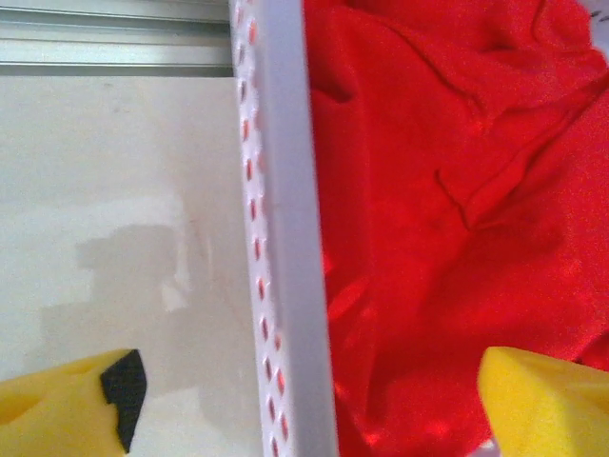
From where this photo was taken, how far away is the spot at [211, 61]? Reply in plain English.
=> It's about 0.162 meters away.
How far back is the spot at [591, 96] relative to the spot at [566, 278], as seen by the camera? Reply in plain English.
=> 0.042 meters more distance.
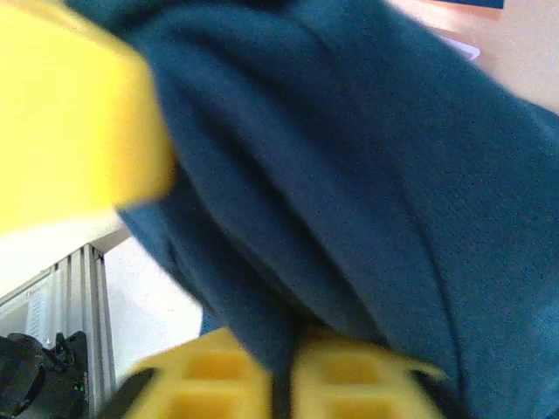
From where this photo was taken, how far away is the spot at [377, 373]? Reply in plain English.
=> It's about 0.063 meters away.
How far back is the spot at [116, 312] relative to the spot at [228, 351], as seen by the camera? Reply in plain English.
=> 0.468 meters more distance.
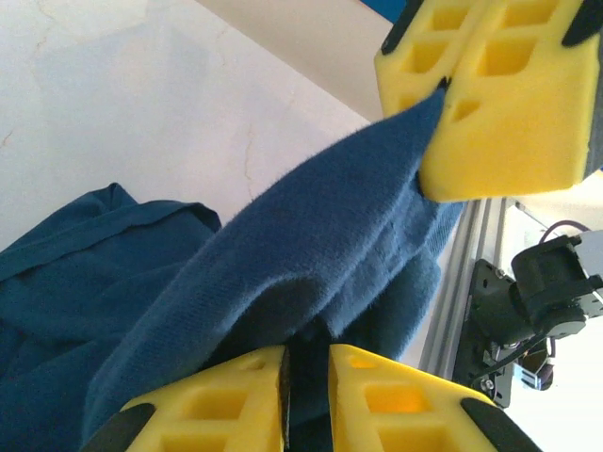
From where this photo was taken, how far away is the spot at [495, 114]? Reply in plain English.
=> It's about 0.074 meters away.
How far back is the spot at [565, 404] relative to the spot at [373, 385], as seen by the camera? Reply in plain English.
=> 0.381 meters more distance.
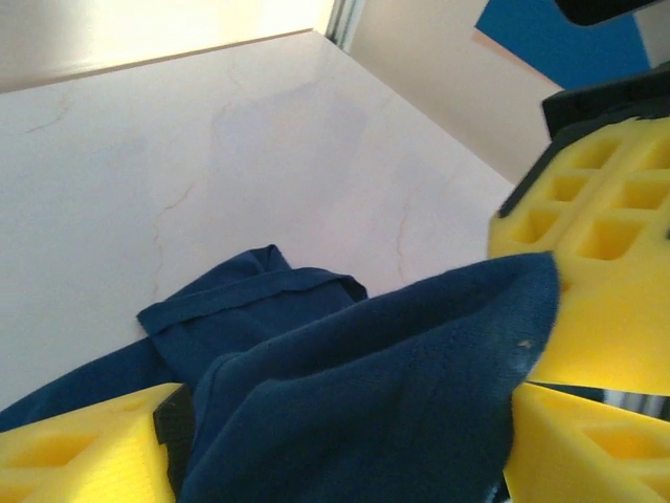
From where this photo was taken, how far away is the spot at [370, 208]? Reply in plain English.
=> It's about 0.512 meters away.
